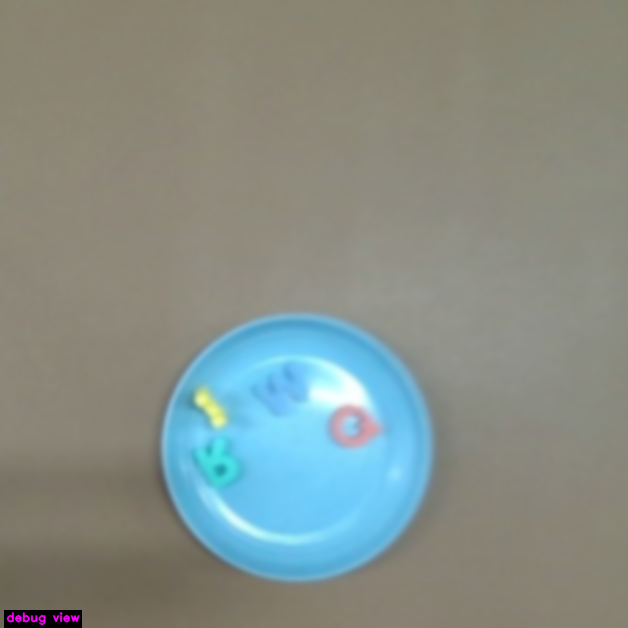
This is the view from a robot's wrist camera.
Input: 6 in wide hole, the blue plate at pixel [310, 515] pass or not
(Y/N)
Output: N
